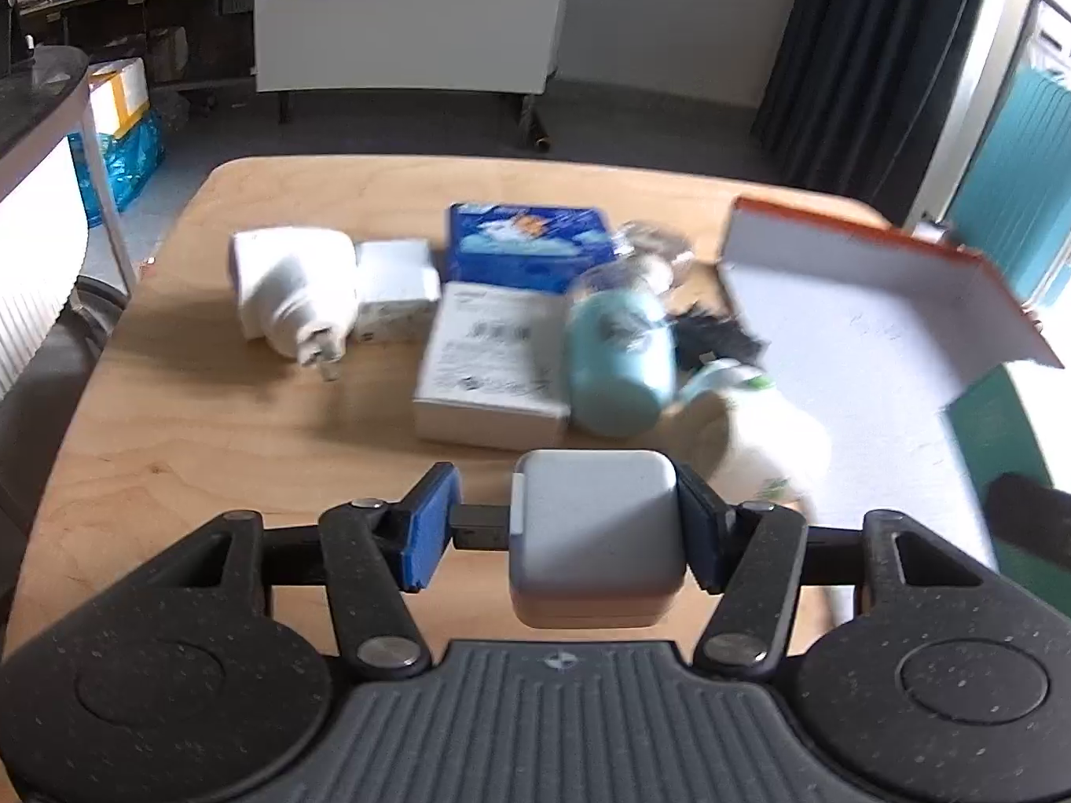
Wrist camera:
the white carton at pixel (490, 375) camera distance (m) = 0.233
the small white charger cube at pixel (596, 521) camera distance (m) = 0.123
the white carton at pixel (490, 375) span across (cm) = 5.7
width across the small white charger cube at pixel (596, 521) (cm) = 3.6
